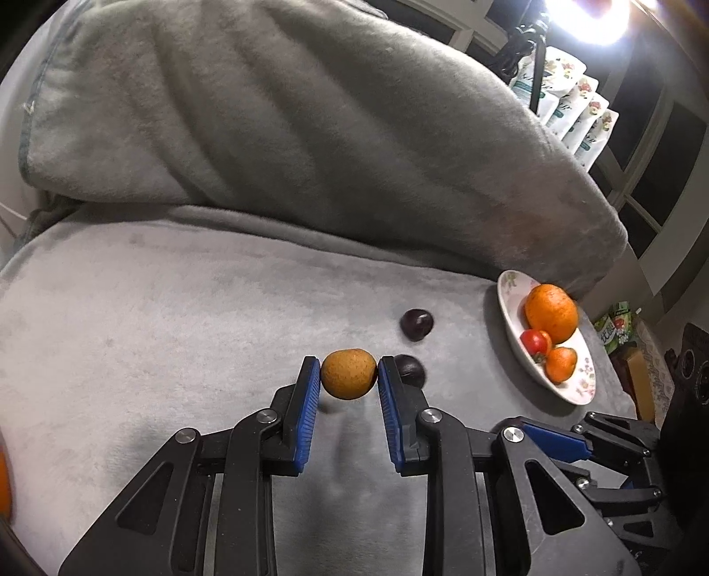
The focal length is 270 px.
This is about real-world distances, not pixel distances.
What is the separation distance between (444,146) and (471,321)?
0.16m

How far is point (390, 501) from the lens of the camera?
11.4 cm

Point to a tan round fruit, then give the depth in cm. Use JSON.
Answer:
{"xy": [348, 373], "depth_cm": 11.9}

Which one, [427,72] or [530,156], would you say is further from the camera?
[530,156]

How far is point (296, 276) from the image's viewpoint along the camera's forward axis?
0.20 m

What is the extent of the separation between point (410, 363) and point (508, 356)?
137 millimetres

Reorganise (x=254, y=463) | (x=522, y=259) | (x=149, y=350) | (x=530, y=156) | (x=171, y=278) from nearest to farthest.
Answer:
(x=254, y=463) < (x=149, y=350) < (x=171, y=278) < (x=530, y=156) < (x=522, y=259)

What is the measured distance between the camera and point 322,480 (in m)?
0.11

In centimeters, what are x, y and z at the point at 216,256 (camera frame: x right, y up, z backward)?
(-9.6, 2.8, -18.1)

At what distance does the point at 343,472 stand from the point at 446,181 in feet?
0.69

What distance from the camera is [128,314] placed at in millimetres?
125

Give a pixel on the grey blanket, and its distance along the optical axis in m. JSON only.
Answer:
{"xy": [154, 319], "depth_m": 0.132}

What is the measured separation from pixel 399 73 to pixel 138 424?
247 mm

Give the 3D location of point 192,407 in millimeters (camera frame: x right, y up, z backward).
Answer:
(-79, -57, -112)

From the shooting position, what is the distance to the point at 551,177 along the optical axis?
0.20m

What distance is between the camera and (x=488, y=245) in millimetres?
260

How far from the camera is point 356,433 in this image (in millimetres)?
137

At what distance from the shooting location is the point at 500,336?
241 millimetres

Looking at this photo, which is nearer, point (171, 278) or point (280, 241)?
point (171, 278)
